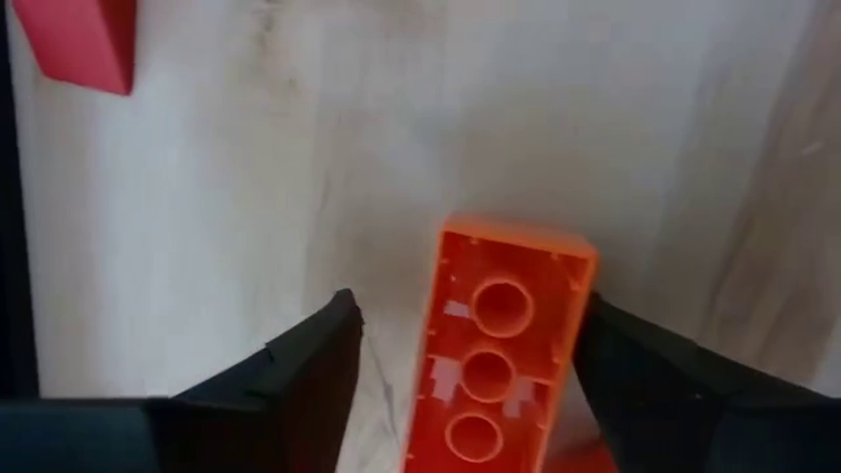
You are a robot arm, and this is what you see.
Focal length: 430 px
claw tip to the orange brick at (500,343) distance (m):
0.028
